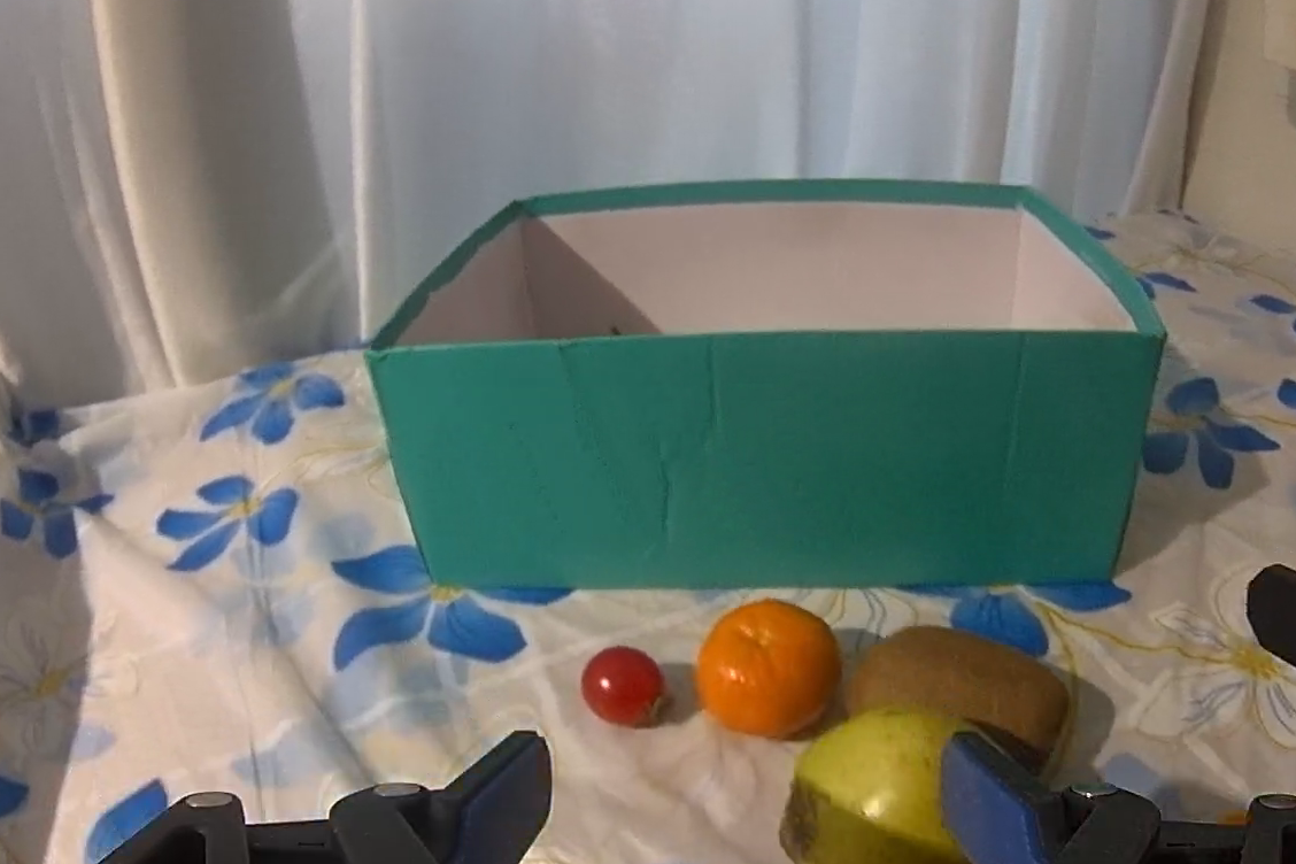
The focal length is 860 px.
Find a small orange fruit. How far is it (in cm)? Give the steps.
Position in the image: (768, 670)
Opposite edges: (701, 646), (835, 691)
Size in pixels = √((835 − 701)² + (691 − 646)²) = 141 px
Physical size ≈ 4.4 cm
Depth = focal length × physical size ÷ size in pixels = 860 × 4.4 ÷ 141 = 26.8 cm
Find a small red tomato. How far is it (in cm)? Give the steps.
Position in the image: (621, 685)
Opposite edges: (581, 686), (665, 686)
Size in pixels = 665 − 581 = 84 px
Physical size ≈ 2.7 cm
Depth = focal length × physical size ÷ size in pixels = 860 × 2.7 ÷ 84 = 27.6 cm
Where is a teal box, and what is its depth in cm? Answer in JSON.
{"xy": [754, 379], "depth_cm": 27.6}
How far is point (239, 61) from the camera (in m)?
0.38
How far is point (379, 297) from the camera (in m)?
0.50
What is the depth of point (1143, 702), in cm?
27.5
